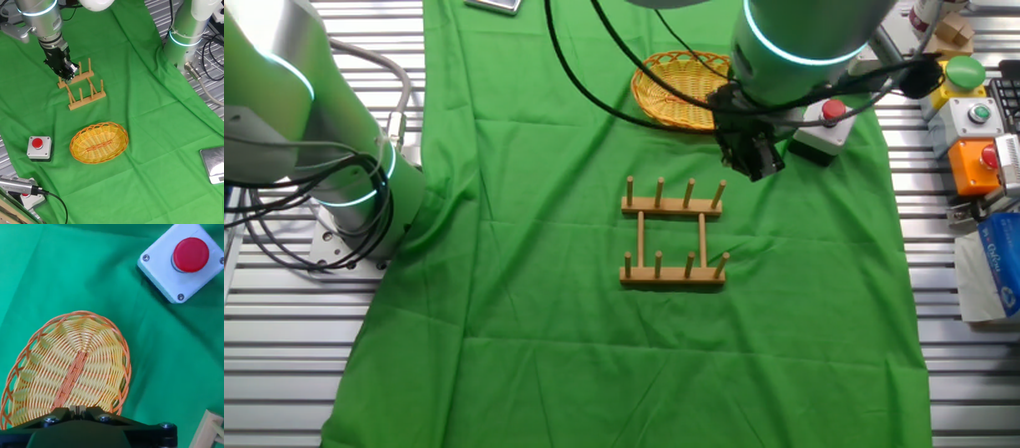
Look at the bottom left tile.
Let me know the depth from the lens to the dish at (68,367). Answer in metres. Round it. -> 0.39 m
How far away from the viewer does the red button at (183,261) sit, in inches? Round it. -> 11 in
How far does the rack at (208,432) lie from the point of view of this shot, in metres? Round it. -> 0.38 m
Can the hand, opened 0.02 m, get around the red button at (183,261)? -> No
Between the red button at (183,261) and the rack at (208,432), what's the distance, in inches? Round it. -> 9 in
